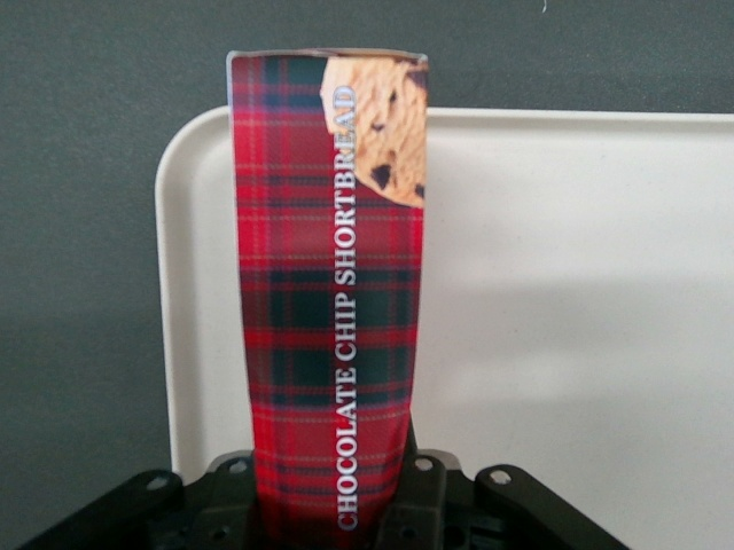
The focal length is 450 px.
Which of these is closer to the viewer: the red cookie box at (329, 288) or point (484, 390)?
It's the red cookie box at (329, 288).
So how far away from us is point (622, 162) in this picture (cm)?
19.1 centimetres from the camera.
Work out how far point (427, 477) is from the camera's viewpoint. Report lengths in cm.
It's 10.9 centimetres away.
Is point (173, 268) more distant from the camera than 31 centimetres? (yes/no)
no
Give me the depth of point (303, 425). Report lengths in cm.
Estimated at 9.2 centimetres.
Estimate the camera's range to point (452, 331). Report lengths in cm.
Looks like 19.5 centimetres.
